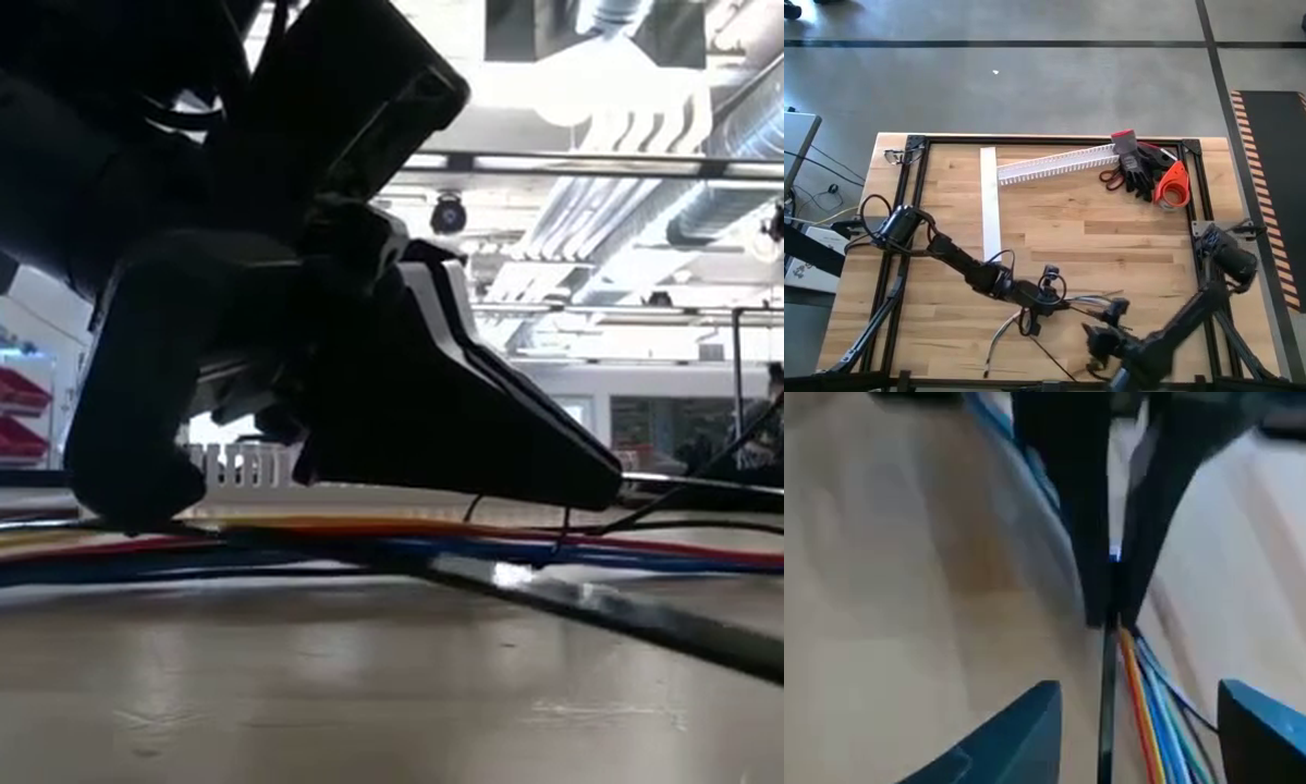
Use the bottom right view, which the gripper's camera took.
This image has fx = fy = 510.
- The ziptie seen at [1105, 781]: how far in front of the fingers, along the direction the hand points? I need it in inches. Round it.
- The ziptie seen at [1105, 781] is 2 inches ahead.
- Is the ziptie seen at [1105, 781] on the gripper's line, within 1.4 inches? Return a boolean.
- false
